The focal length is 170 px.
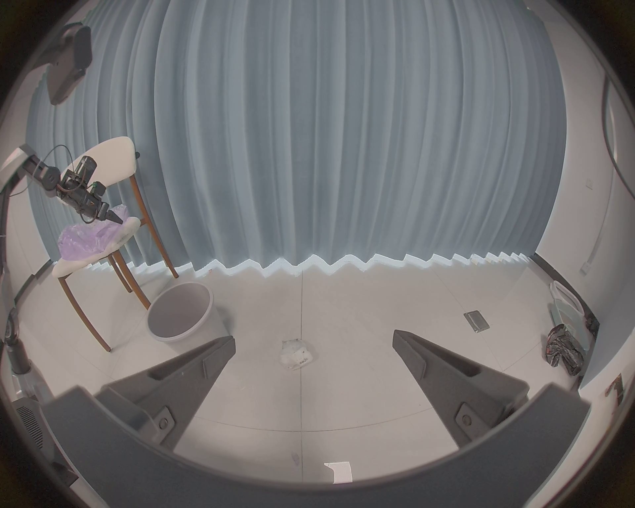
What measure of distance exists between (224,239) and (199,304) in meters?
0.374

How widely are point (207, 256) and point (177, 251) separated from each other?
199mm

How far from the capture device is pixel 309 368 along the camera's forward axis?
49.9 cm

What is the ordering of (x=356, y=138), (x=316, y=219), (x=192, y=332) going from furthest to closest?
(x=316, y=219) > (x=356, y=138) > (x=192, y=332)

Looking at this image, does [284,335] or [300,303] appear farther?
[300,303]

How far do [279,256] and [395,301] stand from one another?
0.648 meters

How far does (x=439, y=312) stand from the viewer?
0.658m

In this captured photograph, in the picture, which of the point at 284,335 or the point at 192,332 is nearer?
the point at 192,332

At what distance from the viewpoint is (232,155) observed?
2.109 feet

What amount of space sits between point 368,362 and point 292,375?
258 millimetres

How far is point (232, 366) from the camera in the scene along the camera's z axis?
18.99 inches

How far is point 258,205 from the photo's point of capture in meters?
0.727

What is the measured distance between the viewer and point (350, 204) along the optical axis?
758mm

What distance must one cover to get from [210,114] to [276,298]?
0.846 metres

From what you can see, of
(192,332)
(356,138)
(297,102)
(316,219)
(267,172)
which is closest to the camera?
(192,332)

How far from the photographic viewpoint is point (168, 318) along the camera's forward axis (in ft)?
1.432

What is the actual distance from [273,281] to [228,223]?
1.191 ft

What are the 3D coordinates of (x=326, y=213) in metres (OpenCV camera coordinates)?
(0.043, -0.191, 0.767)

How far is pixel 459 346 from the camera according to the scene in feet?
1.666

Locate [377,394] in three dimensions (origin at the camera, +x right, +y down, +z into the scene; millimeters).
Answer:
(188, 429, 419)

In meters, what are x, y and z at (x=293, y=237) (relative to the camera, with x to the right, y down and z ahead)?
(-0.108, -0.082, 0.802)

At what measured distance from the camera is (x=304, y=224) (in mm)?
810
